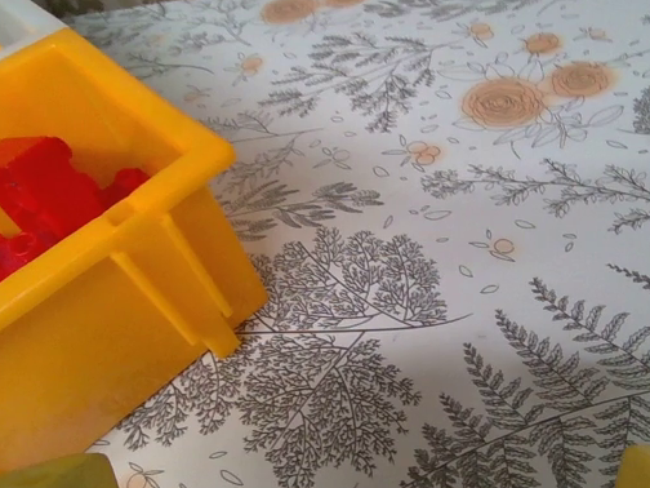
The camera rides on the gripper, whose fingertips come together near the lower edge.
- the orange-yellow bin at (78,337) along-axis distance ahead of gripper: 5cm
- end effector lateral offset to the orange-yellow bin: 8cm left
